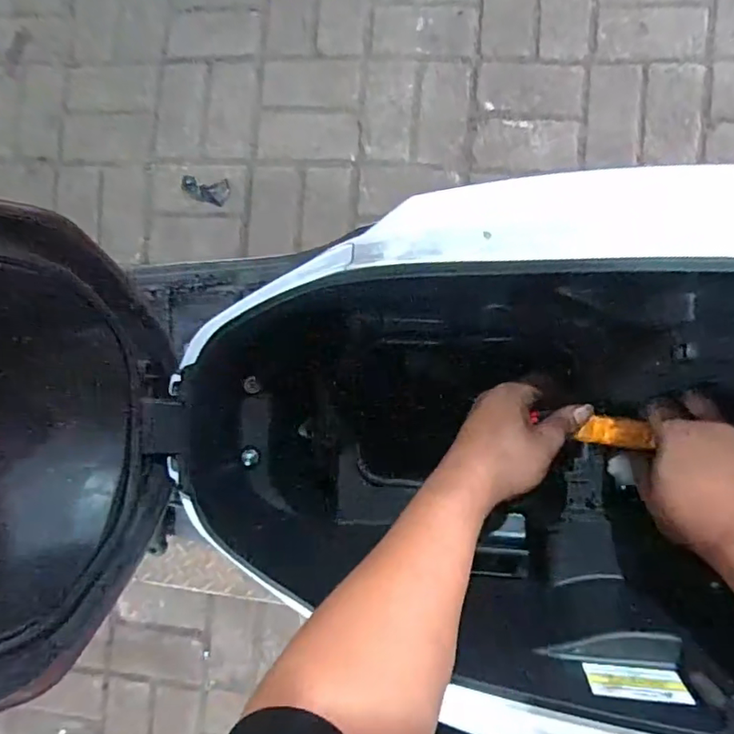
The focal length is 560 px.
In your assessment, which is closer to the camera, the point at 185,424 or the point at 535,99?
the point at 185,424

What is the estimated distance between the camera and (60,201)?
1206 millimetres

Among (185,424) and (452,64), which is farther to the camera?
(452,64)

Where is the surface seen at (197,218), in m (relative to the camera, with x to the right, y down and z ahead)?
(-0.348, -0.304, 1.142)

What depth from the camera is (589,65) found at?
1049 millimetres

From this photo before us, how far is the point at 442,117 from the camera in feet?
3.548

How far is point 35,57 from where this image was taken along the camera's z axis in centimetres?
122.2

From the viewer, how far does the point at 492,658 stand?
457 mm

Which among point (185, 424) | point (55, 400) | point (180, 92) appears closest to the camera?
point (55, 400)

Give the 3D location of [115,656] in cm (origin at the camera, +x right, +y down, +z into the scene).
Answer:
(-53.5, 61.5, 118.6)

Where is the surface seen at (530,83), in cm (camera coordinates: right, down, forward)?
(31.2, -54.2, 106.4)

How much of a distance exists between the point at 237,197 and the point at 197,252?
14.0 centimetres

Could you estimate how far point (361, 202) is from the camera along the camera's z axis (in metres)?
1.107

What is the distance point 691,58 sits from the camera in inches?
40.66

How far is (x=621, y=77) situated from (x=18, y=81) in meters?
1.264

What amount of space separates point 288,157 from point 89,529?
0.856 m

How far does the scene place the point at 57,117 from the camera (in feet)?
4.031

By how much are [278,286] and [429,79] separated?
781 millimetres

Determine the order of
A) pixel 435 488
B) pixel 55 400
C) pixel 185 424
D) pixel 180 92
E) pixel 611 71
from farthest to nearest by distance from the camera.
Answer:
pixel 180 92 > pixel 611 71 > pixel 185 424 > pixel 55 400 > pixel 435 488

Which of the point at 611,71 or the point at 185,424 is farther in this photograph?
the point at 611,71

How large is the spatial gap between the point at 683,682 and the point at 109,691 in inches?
47.98

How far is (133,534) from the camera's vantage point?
1.736ft

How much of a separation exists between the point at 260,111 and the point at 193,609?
1.047 metres
